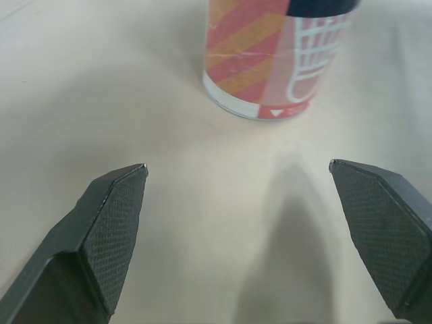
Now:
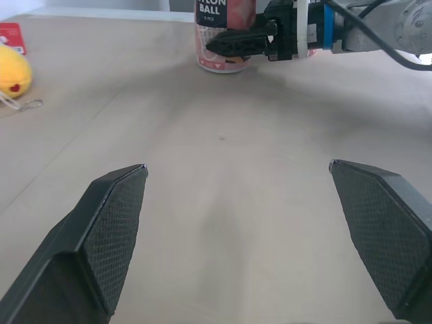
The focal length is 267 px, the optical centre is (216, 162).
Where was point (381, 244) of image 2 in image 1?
on the gripper
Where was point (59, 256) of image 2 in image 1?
on the gripper
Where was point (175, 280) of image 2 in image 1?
[168, 106]
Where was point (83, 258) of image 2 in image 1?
on the gripper
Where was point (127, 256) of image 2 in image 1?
on the gripper
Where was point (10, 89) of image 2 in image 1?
out of view
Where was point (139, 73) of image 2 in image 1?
out of view
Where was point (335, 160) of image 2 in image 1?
on the gripper
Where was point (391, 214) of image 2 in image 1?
on the gripper
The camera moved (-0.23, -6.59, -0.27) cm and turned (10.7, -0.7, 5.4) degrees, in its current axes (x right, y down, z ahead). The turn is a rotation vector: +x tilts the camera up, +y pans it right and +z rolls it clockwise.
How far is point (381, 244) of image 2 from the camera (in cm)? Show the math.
Match in image 1: it moves with the camera, so can't triangulate
Depth by eye ≈ 7.1 cm
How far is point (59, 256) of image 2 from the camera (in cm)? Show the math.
Match in image 1: it moves with the camera, so can't triangulate
Depth by eye ≈ 5.5 cm
